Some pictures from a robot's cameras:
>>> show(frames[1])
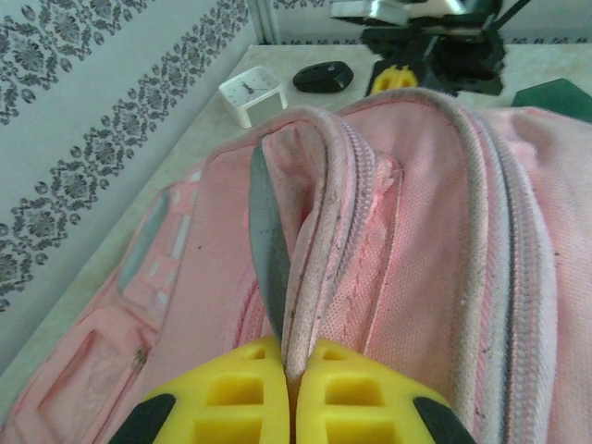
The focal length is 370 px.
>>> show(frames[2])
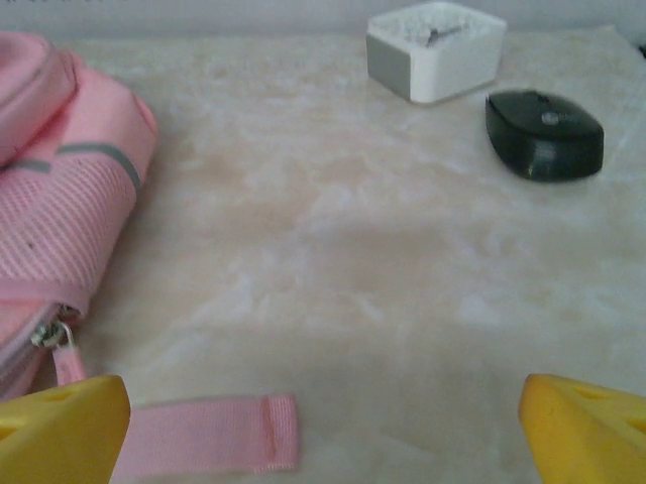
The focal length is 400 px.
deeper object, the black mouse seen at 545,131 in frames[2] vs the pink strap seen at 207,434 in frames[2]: the black mouse
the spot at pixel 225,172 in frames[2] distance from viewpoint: 0.263 m
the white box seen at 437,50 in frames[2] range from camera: 0.277 m
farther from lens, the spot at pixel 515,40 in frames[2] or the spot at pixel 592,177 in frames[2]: the spot at pixel 515,40 in frames[2]
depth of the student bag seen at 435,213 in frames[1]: 0.099 m
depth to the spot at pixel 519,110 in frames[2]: 0.254 m
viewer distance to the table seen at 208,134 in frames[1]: 0.574 m
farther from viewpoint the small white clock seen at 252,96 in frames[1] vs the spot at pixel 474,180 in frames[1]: the small white clock seen at 252,96 in frames[1]
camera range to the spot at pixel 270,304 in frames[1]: 0.090 m
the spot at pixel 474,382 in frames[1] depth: 0.075 m
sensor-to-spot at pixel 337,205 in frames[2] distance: 0.238 m
